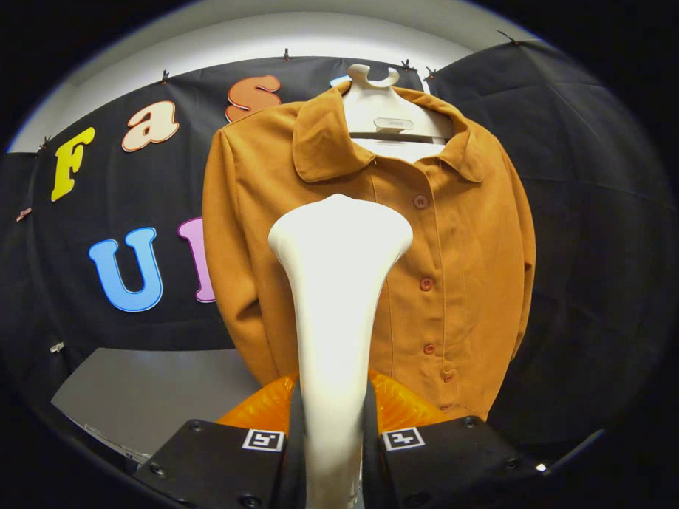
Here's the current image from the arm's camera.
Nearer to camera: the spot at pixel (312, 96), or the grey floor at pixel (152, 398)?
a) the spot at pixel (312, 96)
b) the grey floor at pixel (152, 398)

b) the grey floor at pixel (152, 398)

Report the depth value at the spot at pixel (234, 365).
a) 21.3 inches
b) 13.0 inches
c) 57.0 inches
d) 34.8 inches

b) 13.0 inches

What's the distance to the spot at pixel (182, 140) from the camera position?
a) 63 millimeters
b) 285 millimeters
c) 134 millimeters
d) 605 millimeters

d) 605 millimeters

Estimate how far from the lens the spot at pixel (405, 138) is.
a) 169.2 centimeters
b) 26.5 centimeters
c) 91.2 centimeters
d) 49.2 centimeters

b) 26.5 centimeters

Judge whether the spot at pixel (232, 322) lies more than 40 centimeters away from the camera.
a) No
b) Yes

a) No

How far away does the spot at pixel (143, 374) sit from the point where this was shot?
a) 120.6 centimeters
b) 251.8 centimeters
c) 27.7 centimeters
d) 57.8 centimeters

c) 27.7 centimeters

